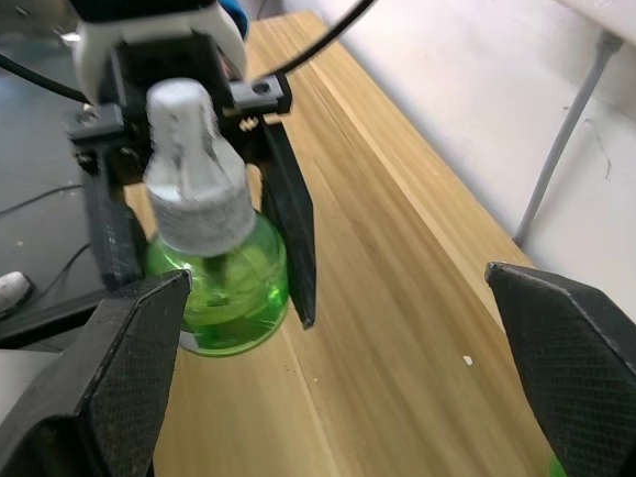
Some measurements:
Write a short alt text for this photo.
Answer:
Robot gripper holding a small bottle
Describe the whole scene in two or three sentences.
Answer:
A dark robotic gripper holds a small bottle of green liquid with a whitish top above a wooden surface. Two dark fingers of the camera's own gripper reach in from the lower left and right. A white wall runs along the upper right, and black cables and a dark floor can be seen on the left.
Where along the depth axis is the held bottle at (214, 275), counting from the camera?
Answer:
123 millimeters from the camera.
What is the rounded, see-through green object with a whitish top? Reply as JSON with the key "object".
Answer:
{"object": "bottle"}
